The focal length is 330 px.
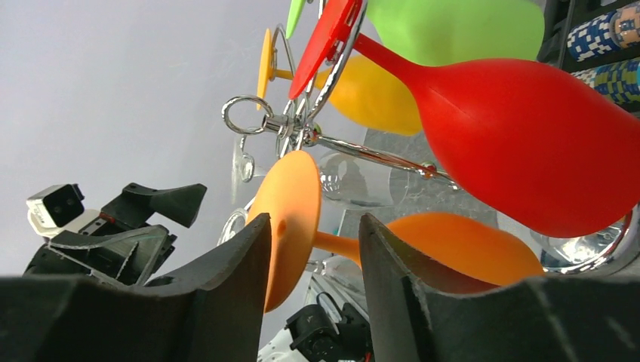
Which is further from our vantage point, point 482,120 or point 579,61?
point 579,61

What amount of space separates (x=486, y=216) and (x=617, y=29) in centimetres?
24.1

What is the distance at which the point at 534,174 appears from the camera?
0.147 meters

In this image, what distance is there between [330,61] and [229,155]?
2.305ft

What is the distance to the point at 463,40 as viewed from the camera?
0.704 ft

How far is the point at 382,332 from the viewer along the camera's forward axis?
0.318 feet

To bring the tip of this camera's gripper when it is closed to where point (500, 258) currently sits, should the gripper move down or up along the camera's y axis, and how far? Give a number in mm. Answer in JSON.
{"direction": "down", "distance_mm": 25}

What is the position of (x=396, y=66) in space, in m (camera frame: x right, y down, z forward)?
(0.037, -0.054, 0.154)

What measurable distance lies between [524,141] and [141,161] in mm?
757

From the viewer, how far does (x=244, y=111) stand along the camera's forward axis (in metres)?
0.790

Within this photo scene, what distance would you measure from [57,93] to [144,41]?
201mm

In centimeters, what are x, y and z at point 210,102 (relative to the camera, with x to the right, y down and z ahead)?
(-25.2, -18.5, 75.8)

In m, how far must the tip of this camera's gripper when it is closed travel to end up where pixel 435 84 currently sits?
0.086

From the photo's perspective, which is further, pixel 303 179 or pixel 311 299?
pixel 311 299

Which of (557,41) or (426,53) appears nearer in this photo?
(426,53)

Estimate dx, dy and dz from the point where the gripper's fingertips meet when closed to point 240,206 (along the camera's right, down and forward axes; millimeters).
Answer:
(-194, 44, 667)

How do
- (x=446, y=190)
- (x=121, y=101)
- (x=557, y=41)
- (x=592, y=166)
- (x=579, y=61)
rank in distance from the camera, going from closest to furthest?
(x=592, y=166) < (x=579, y=61) < (x=557, y=41) < (x=446, y=190) < (x=121, y=101)

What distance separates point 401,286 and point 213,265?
0.048m

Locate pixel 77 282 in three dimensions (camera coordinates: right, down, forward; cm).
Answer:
(-2.6, 1.1, 3.5)

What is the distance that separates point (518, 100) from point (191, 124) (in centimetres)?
72.3

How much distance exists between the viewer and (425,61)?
22.3cm

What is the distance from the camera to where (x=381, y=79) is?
1.009 feet

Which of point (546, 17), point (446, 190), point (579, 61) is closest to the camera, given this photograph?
point (579, 61)

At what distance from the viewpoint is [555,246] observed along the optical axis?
1.105ft

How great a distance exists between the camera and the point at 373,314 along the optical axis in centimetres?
11.2

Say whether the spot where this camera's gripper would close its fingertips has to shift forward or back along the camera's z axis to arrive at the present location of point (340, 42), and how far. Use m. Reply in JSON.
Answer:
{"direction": "back", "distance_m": 0.027}

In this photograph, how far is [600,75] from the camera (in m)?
0.291
